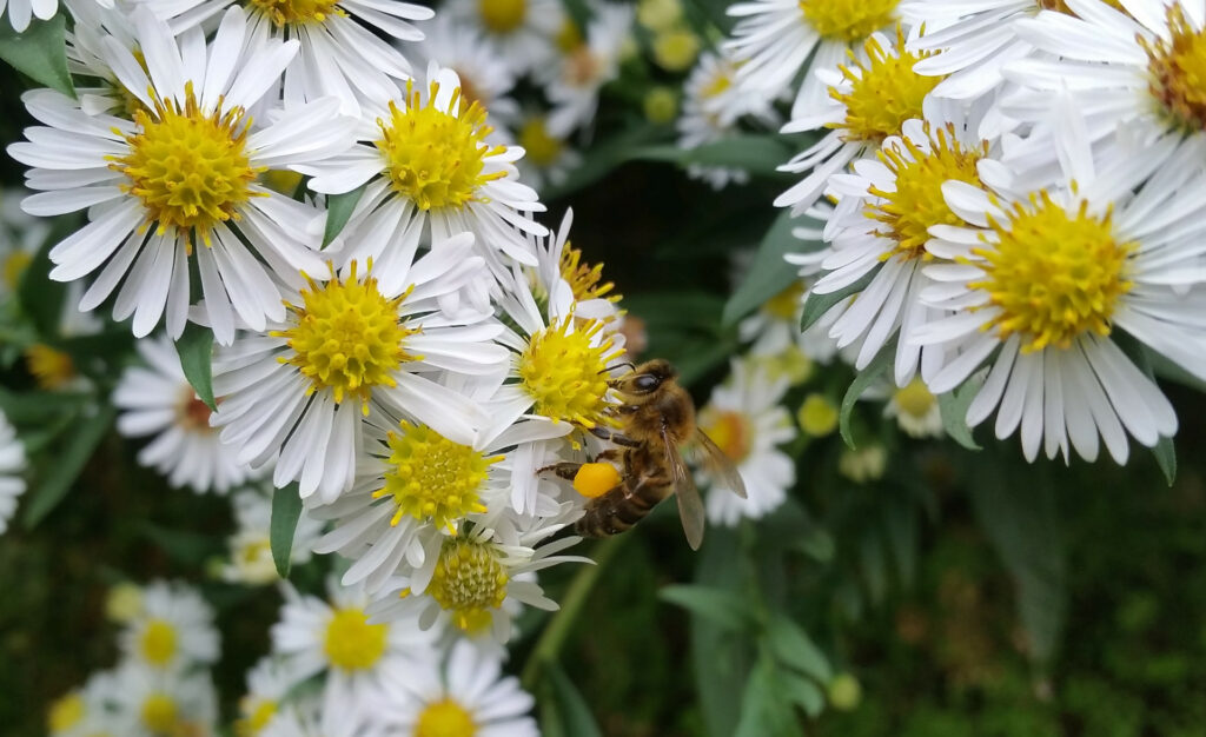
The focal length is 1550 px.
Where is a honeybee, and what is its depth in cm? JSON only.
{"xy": [650, 457], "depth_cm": 12.0}
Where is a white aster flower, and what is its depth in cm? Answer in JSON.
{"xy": [180, 180], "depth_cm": 10.3}
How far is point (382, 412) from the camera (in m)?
0.109
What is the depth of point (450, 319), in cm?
10.6
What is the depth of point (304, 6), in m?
0.111
